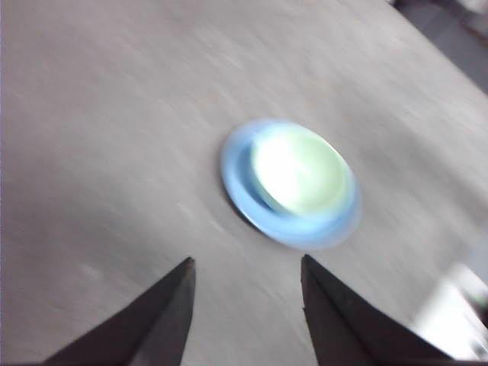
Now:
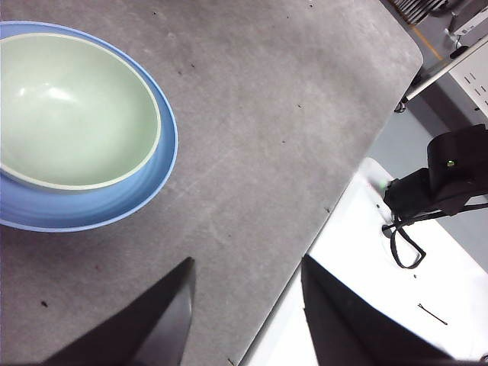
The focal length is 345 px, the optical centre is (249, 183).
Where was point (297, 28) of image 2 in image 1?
[397, 141]
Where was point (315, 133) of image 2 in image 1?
[409, 246]
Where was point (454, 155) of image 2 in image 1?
out of view
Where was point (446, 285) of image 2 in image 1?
out of view
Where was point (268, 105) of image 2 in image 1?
[363, 219]
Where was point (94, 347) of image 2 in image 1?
on the gripper
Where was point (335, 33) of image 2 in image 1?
[437, 142]
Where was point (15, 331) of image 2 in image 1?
out of view
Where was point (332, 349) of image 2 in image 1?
on the gripper
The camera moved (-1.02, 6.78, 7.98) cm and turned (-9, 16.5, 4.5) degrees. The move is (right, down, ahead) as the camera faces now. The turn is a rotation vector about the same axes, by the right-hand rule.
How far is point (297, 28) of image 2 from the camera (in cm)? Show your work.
Match in image 1: (397, 141)
Lens distortion: small
With the camera's turn undone = (397, 141) rotated by (9, -16.5, -4.5) degrees = (287, 82)
Disparity in y = 82 - 28 = 54 px
Pixels from centre = 82 - 183 = -101 px
Depth = (focal length * move down - pixels from centre * move ahead) / disparity = (345 * 6.78 - (-101) * 7.98) / 54 = (2339.1 - (-805.98)) / 54 = 3145.08 / 54 = 58.2 cm
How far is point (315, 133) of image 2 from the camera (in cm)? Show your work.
Match in image 1: (409, 246)
Lens distortion: small
With the camera's turn undone = (409, 246) rotated by (9, -16.5, -4.5) degrees = (300, 180)
Disparity in y = 180 - 133 = 47 px
Pixels from centre = 180 - 183 = -3 px
Depth = (focal length * move down - pixels from centre * move ahead) / disparity = (345 * 6.78 - (-3) * 7.98) / 47 = (2339.1 - (-23.94)) / 47 = 2363.04 / 47 = 50.3 cm
